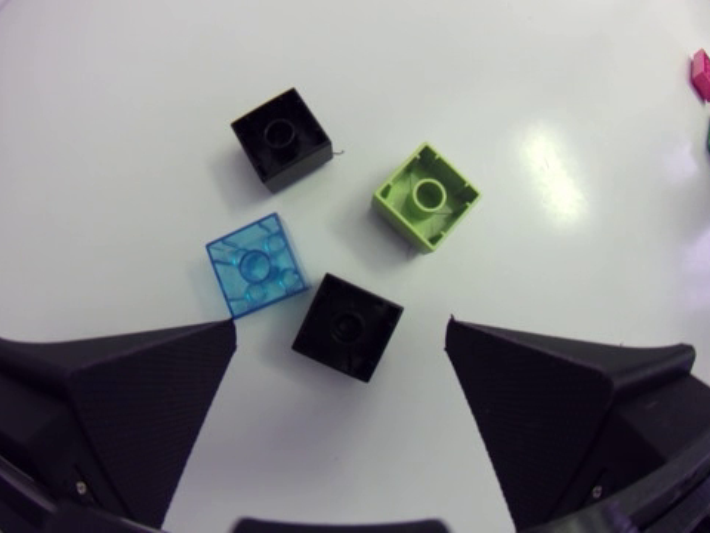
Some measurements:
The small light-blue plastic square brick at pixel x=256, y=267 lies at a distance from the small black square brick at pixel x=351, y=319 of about 4.0 centimeters.
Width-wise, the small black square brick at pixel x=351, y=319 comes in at 3.1 centimeters.
